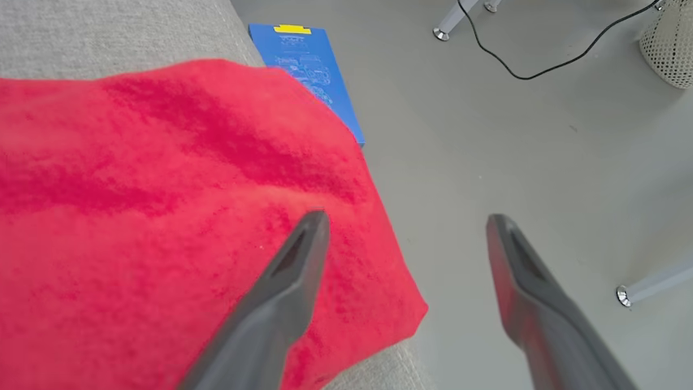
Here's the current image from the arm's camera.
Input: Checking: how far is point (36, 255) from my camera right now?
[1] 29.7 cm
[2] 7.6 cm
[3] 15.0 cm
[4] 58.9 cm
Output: 3
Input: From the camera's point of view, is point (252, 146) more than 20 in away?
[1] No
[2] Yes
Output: 1
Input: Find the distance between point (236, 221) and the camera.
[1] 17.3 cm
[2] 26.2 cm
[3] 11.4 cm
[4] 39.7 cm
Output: 1
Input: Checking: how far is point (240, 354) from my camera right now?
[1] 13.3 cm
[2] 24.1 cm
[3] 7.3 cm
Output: 3
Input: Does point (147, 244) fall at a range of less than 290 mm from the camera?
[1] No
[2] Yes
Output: 2
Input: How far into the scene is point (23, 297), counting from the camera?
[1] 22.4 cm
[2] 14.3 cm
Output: 2
